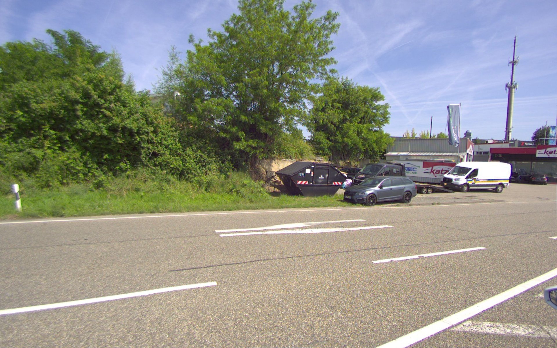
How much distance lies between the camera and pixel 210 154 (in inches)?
618

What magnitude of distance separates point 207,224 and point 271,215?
2.57 meters

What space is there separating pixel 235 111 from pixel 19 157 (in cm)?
936

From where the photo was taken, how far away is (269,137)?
62.4 feet

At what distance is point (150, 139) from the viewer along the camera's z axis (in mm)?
13704

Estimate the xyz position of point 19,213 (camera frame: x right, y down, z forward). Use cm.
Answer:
(-818, 113, 894)

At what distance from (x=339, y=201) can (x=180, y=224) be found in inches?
360

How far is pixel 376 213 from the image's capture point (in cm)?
1122

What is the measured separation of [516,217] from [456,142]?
20.6 metres

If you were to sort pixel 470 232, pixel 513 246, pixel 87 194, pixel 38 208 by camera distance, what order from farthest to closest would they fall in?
pixel 87 194 > pixel 38 208 > pixel 470 232 > pixel 513 246

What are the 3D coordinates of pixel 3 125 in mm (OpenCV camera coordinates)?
(-11595, -2044, 11964)

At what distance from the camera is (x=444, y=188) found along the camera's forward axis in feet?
77.0

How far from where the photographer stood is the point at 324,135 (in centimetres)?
2873

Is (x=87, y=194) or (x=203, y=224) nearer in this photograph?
(x=203, y=224)

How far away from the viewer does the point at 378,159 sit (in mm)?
31527

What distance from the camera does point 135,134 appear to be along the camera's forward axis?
43.8 ft

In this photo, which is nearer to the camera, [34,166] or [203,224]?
[203,224]

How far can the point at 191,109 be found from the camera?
17077 mm

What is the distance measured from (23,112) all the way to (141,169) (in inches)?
195

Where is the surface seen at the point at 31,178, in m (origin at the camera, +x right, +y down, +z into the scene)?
(-10.10, 0.10, 11.60)

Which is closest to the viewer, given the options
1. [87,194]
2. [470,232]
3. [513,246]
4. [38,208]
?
[513,246]

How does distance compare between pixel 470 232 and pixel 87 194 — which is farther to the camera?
pixel 87 194

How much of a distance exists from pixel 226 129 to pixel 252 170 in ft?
13.5
